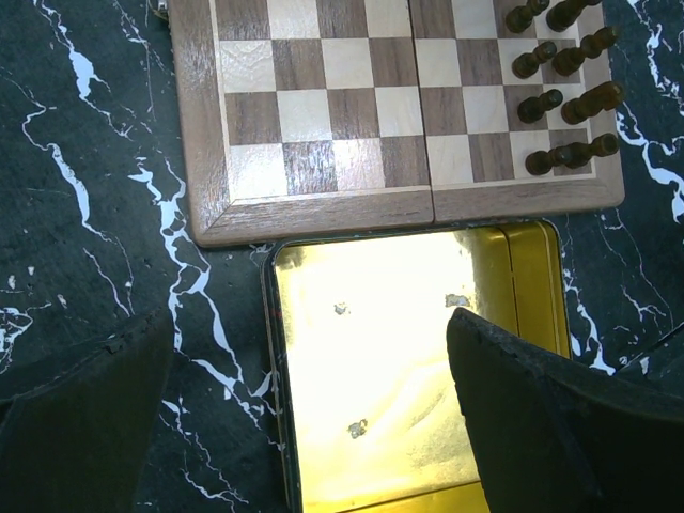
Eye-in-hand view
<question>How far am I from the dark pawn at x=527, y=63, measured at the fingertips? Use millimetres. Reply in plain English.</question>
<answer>The distance from the fingertips to the dark pawn at x=527, y=63 is 242 mm.</answer>
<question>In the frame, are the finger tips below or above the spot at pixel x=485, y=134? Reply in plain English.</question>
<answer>In the frame, the finger tips are below the spot at pixel x=485, y=134.</answer>
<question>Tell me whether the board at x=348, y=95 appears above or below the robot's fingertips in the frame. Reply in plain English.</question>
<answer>In the frame, the board at x=348, y=95 is above the robot's fingertips.</answer>
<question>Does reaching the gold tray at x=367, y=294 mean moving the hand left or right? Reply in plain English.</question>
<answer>To grasp the gold tray at x=367, y=294, the jaws have to slide right.</answer>
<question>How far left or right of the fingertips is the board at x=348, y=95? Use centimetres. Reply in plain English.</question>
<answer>Seen from the wrist camera, the board at x=348, y=95 is offset from the fingertips by 2.1 cm to the right.</answer>
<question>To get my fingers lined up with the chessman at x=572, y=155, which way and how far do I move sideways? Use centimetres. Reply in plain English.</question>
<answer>The lateral shift required before the jaws line up with the chessman at x=572, y=155 is 16.8 cm to the right.</answer>
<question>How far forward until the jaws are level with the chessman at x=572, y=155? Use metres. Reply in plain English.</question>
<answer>In the pointing direction, the distance still to close between the jaws and the chessman at x=572, y=155 is 0.161 m.</answer>
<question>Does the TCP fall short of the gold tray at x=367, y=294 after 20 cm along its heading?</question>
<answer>nope</answer>
